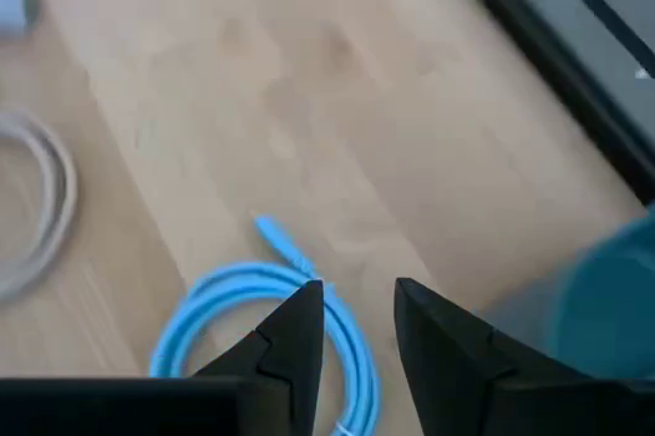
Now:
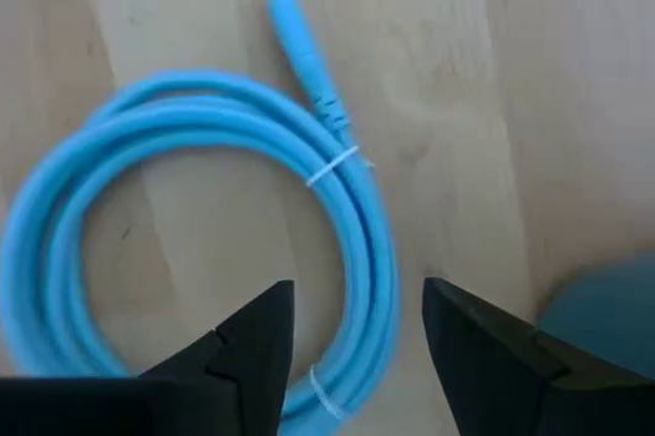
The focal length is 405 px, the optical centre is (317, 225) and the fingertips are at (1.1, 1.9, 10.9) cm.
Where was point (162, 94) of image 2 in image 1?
[216, 279]
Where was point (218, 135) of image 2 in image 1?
[248, 294]
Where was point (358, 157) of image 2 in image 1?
[322, 283]
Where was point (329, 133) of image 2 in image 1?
[304, 276]
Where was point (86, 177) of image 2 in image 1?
[185, 334]
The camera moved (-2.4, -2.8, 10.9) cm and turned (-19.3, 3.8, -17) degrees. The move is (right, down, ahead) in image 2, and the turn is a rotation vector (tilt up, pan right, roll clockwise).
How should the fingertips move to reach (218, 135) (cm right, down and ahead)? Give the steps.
Match in image 1: (248, 294)
Lens distortion: small
With the camera's turn undone = (248, 294) rotated by (19.3, -3.8, 17) degrees = (222, 130)
Parallax in y = 130 − 135 = -5 px, too small to triangulate
Depth by eye ≈ 13.4 cm
Right of the camera = (x − centre x) × depth / focal length = (218 − 317) × 13.4 / 405 = -3.3 cm
Down from the camera = (y − centre y) × depth / focal length = (135 − 225) × 13.4 / 405 = -3.0 cm
From the fingertips = (right, down, depth) − fingertips = (-3.3, -3.0, 13.4) − (1.1, 1.9, 10.9) = (-4.4, -4.9, 2.5) cm
Is that point where the fingertips would close? no
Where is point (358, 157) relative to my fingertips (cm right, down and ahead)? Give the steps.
Match in image 1: (322, 283)
Lens distortion: small
With the camera's turn undone = (322, 283) rotated by (19.3, -3.8, 17) degrees = (298, 142)
Parallax in x = 298 − 358 = -60 px
Pixels from centre = 298 − 317 = -19 px
Depth = (focal length × move right − pixels from centre × move ahead) / parallax = (405 × (-2.4) − (-19) × 10.9) / (-60) = (-972 − (-207.1)) / (-60) = -764.9 / (-60) = 12.7 cm
Right of the camera = (x − centre x) × depth / focal length = (358 − 317) × 12.7 / 405 = 1.3 cm
Down from the camera = (y − centre y) × depth / focal length = (157 − 225) × 12.7 / 405 = -2.1 cm
From the fingertips = (right, down, depth) − fingertips = (1.3, -2.1, 12.7) − (1.1, 1.9, 10.9) = (0.2, -4.0, 1.8) cm
Is that point where the fingertips would close? no
